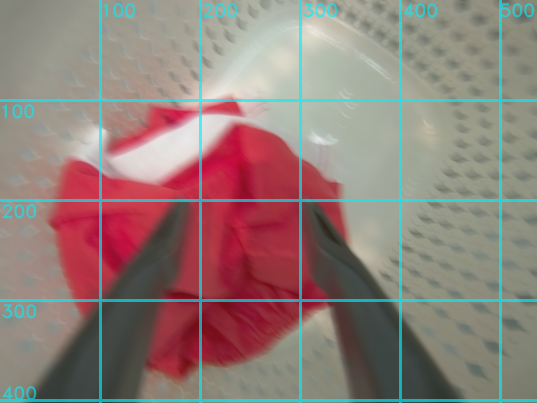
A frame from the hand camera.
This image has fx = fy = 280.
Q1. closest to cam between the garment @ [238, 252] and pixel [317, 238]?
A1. Pixel [317, 238].

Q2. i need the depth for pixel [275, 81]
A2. 220 mm.

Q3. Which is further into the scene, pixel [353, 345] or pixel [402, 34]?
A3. Pixel [402, 34].

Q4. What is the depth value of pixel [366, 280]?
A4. 77 mm.

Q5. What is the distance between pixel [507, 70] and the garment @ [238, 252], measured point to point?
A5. 188 mm.

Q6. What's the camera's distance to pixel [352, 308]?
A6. 72 mm.

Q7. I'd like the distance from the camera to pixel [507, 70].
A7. 164 mm.

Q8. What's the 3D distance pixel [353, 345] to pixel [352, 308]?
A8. 9 mm.

